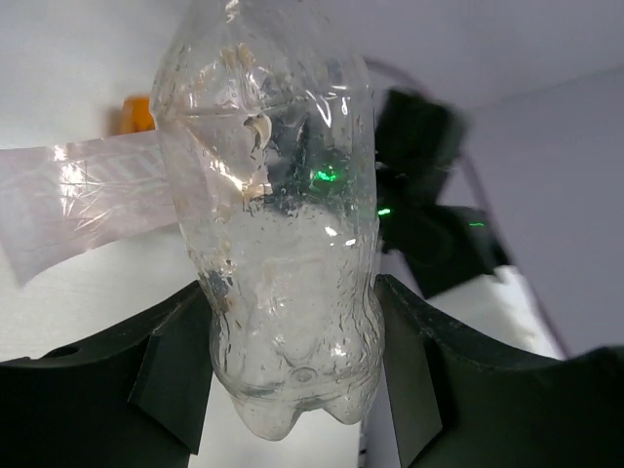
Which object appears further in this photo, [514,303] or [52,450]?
[514,303]

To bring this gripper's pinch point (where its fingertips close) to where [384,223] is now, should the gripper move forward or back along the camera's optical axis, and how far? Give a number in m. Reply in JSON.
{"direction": "forward", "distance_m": 0.141}

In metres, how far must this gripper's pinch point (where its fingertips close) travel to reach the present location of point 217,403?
0.392

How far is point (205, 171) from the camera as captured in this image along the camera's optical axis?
3.72 inches

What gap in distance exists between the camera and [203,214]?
9.7cm

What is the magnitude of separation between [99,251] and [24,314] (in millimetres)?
83

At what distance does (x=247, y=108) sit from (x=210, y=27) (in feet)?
0.114

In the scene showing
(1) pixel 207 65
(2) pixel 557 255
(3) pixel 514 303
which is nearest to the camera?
(1) pixel 207 65

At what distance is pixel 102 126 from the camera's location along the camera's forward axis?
1.284ft

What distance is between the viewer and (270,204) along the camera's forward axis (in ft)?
0.328

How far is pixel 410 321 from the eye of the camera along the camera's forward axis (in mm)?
96

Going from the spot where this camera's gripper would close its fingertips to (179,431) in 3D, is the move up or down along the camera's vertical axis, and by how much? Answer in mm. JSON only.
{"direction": "down", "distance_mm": 35}

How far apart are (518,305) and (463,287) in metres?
0.039

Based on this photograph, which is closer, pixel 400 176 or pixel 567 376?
pixel 567 376

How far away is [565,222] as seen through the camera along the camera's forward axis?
61.4 centimetres

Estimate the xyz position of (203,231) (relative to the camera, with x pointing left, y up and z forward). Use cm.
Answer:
(2.9, 0.2, 10.0)

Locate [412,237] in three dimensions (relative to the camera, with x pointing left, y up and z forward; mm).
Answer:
(-71, 2, 277)

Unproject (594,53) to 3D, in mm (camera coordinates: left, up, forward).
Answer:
(-443, 295, 599)

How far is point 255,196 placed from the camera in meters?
0.098

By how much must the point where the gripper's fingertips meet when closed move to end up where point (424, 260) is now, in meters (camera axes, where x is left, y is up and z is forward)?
(-0.085, 0.001, 0.124)

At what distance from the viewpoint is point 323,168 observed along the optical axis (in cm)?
10.5

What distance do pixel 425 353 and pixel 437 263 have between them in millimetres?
201

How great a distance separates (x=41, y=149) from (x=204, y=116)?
1.137 feet

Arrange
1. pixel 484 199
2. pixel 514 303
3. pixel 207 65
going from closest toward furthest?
1. pixel 207 65
2. pixel 514 303
3. pixel 484 199

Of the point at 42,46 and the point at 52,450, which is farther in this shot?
the point at 42,46

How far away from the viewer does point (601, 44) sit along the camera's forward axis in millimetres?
581

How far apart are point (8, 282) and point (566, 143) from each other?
0.785 meters
